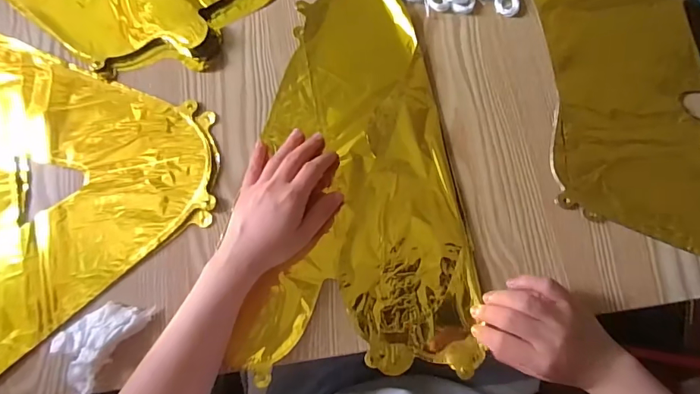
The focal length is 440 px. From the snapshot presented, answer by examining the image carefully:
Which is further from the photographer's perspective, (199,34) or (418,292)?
(199,34)

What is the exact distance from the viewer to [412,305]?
409 millimetres

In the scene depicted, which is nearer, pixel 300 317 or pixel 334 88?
pixel 300 317

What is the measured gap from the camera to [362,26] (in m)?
0.474

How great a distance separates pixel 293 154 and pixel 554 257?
0.272 meters

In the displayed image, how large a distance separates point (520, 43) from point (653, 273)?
27.1 centimetres

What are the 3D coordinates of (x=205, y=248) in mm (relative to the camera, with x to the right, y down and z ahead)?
(-142, 51, 452)

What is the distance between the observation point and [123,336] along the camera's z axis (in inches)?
16.90

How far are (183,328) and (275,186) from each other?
0.460 ft

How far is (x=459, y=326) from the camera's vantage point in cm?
39.9

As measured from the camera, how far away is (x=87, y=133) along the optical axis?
49.0cm

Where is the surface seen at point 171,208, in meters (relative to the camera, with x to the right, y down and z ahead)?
(-0.175, 0.011, 0.455)

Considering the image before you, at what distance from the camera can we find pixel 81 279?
1.485 ft

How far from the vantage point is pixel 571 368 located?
0.353 metres

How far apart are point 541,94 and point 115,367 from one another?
1.635 feet

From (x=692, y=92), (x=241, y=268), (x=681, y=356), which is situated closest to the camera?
(x=241, y=268)

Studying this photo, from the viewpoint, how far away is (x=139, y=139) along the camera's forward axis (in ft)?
1.571

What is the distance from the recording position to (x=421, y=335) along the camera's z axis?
40.2 cm

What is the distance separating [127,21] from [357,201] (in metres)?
0.328

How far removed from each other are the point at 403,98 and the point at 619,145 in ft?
0.732

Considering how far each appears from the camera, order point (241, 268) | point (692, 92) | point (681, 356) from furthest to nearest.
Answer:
point (681, 356)
point (692, 92)
point (241, 268)

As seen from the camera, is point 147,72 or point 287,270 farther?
point 147,72

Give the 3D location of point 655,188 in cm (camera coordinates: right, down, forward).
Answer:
(30.2, -0.8, 40.5)
